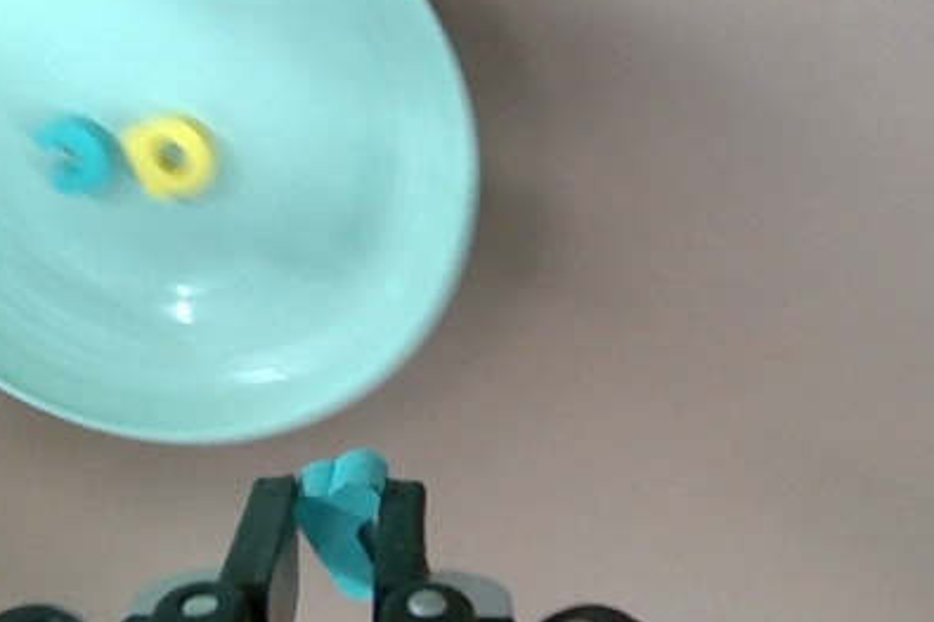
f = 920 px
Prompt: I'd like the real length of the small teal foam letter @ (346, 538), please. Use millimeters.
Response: 20 millimeters

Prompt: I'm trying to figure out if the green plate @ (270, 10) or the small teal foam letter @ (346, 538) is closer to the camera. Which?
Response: the small teal foam letter

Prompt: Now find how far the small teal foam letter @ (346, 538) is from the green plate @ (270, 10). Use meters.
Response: 0.161 meters

